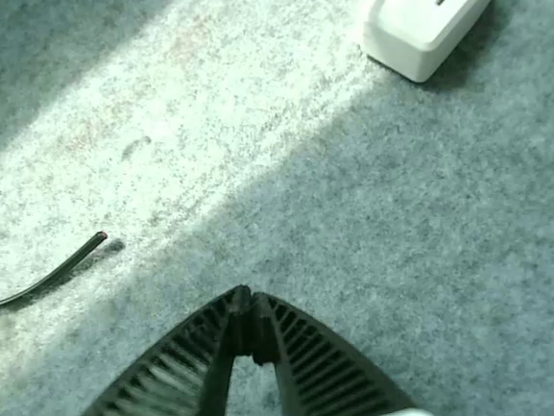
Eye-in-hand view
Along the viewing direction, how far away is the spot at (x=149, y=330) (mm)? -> approximately 157 mm
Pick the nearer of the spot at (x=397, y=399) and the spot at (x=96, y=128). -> the spot at (x=397, y=399)
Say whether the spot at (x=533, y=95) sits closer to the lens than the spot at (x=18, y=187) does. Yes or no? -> yes
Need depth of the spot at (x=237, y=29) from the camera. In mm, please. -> approximately 182 mm
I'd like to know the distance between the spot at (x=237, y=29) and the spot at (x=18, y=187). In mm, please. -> approximately 112 mm
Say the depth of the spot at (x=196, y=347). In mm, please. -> approximately 98 mm
